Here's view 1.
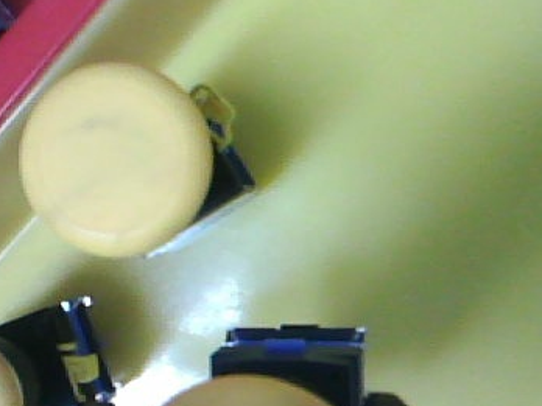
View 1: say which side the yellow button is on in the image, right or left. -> left
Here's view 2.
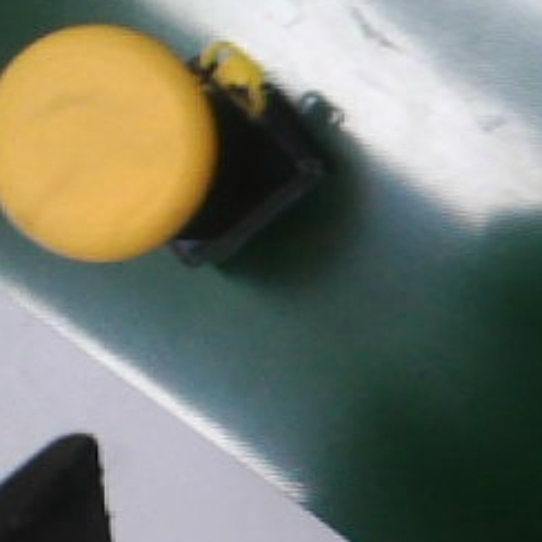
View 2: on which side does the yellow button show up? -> left
